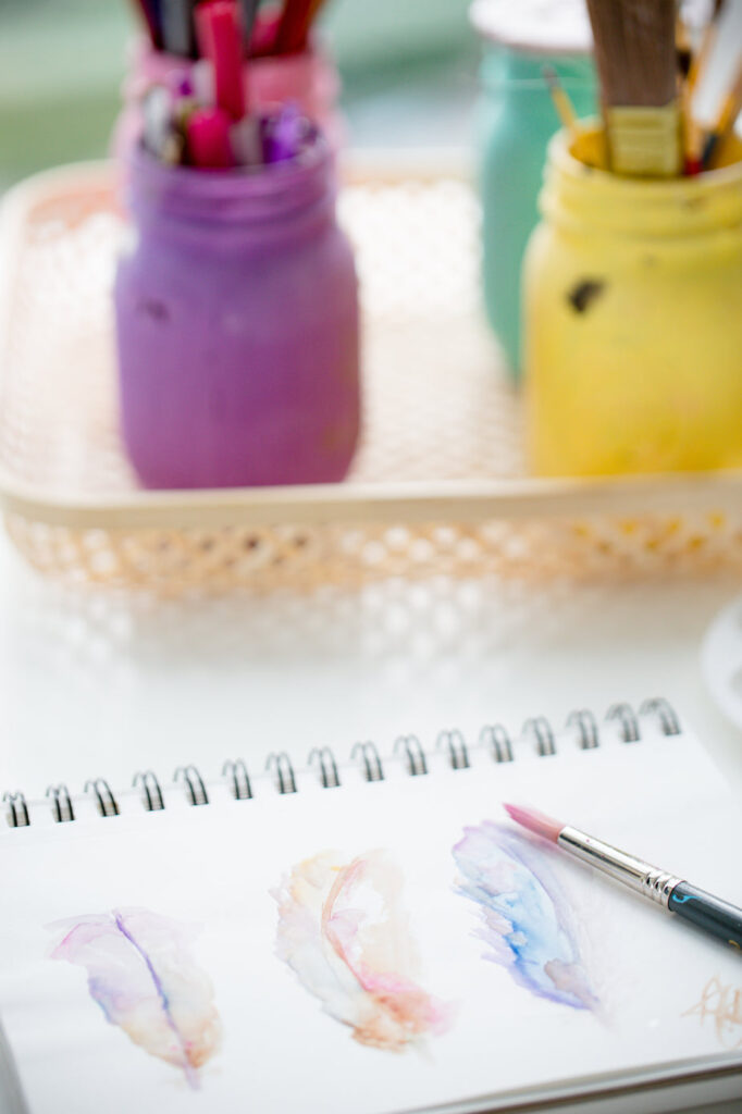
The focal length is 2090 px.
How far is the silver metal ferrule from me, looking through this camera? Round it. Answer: It's 55 cm away.
